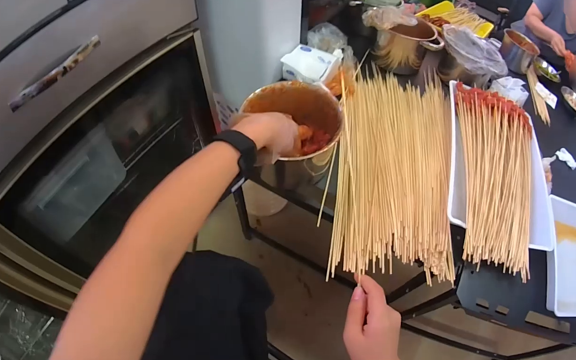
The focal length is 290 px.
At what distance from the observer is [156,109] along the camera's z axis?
2.212 ft

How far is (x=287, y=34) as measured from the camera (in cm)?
58.8

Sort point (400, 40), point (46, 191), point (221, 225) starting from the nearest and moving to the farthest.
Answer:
point (46, 191) → point (400, 40) → point (221, 225)

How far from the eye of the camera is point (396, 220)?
43.3 cm

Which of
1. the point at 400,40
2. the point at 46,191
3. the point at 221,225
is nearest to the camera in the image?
the point at 46,191

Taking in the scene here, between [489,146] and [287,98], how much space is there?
406 mm

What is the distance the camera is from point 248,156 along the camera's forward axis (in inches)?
12.72

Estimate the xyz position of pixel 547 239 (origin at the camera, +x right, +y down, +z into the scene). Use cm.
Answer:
(46.5, 12.9, 35.3)

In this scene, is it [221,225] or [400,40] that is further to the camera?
[221,225]

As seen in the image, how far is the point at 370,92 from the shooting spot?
59.6 cm

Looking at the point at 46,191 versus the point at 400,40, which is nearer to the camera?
the point at 46,191

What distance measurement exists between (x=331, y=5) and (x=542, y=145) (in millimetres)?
769

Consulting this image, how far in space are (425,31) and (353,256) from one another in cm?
68.4

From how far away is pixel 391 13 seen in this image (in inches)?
21.67

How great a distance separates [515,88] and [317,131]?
587mm

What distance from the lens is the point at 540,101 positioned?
62.7 centimetres

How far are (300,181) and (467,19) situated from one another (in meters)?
0.970

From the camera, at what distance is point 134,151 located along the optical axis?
657 millimetres

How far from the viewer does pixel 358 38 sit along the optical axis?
82.2 cm

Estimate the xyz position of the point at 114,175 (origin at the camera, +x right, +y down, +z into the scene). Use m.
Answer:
(-0.371, 0.001, 0.537)

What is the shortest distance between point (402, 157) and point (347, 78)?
0.230 meters

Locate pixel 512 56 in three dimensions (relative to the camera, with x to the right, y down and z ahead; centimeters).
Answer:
(77.0, -38.9, 68.7)
